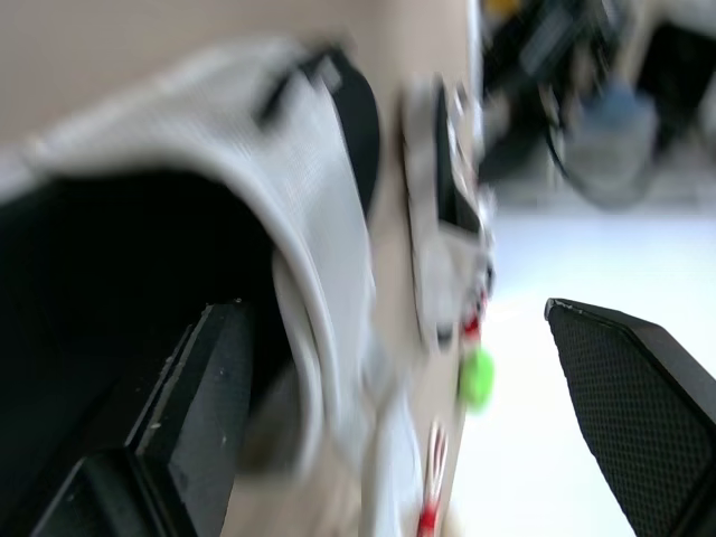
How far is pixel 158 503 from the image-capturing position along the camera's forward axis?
58 mm

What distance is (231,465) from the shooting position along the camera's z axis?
0.076m

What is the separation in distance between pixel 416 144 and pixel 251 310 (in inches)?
10.05

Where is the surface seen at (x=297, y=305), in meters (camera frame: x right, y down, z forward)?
(-0.013, 0.008, 0.093)

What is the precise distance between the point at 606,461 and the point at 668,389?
2.4cm

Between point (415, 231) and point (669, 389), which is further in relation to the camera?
point (415, 231)

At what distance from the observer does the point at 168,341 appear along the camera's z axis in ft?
0.231

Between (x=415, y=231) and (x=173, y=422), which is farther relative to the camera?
(x=415, y=231)

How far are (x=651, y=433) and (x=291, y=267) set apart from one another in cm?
6.9

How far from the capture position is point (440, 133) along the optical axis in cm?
30.6

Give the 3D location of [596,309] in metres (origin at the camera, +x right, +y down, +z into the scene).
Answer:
(0.049, 0.008, 0.090)

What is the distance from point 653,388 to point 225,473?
70 mm

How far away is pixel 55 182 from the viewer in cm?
8.3

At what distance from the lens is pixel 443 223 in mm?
343

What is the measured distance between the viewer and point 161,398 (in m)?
0.061

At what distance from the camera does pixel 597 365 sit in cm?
8.3

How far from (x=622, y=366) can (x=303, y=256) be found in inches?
2.45

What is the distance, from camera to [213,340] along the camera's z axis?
73 mm

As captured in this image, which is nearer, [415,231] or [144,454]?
[144,454]

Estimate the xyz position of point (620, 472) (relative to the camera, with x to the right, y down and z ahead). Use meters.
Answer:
(0.045, 0.035, 0.075)
